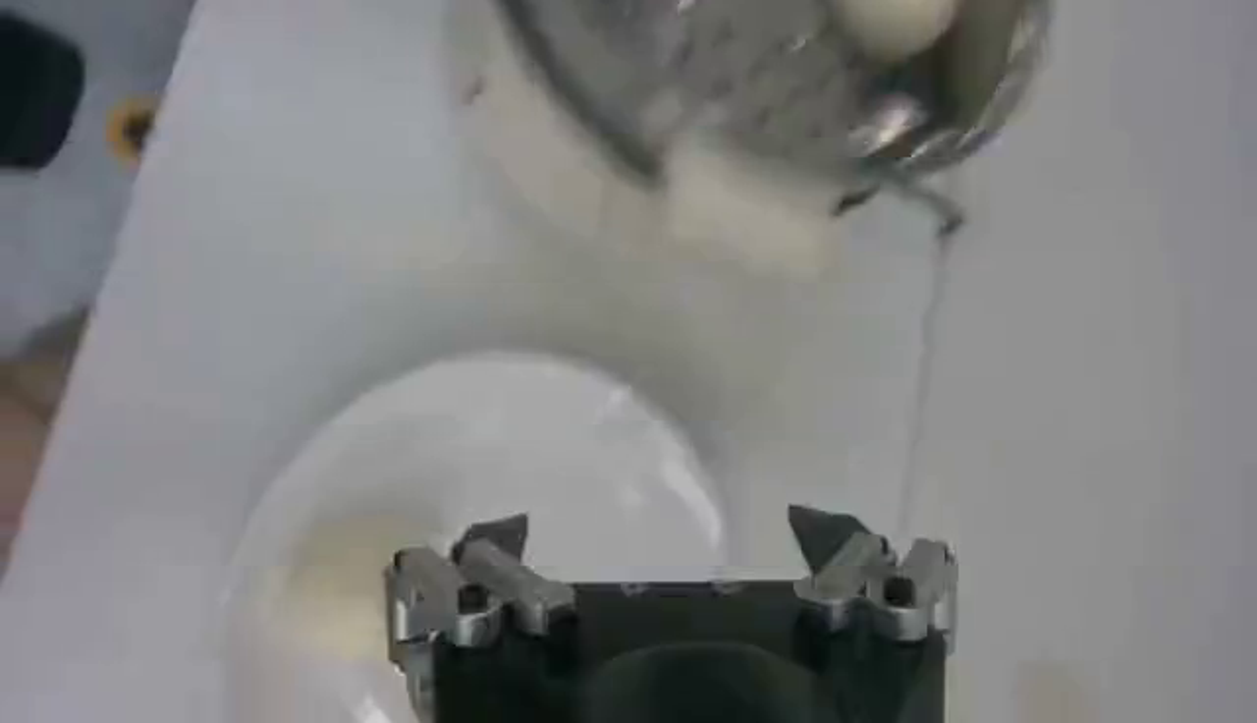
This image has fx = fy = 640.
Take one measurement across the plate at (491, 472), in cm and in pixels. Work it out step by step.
Actual size ~ 28.2 cm
Opposite edges: (232, 633), (668, 421)
Apparent size = sqrt((668 - 232)**2 + (633 - 421)**2) = 485 px
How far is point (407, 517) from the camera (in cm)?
39.1
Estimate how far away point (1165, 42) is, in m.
0.465
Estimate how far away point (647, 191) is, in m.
0.313
